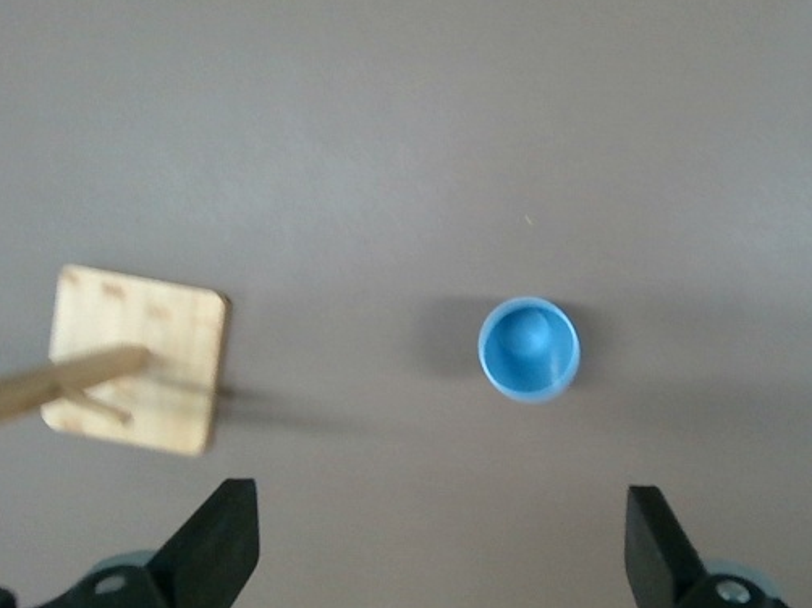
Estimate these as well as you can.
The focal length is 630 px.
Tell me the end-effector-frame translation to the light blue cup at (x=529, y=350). The hand-frame displacement from the fingertips to the light blue cup at (x=529, y=350) is 5.5 cm to the right, 3.9 cm down and 43.0 cm forward.
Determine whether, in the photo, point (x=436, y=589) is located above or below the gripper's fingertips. In the photo, point (x=436, y=589) is below the gripper's fingertips.
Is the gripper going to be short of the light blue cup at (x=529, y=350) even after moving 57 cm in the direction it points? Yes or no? No.
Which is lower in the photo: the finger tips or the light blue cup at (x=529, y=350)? The finger tips are lower in the photo.
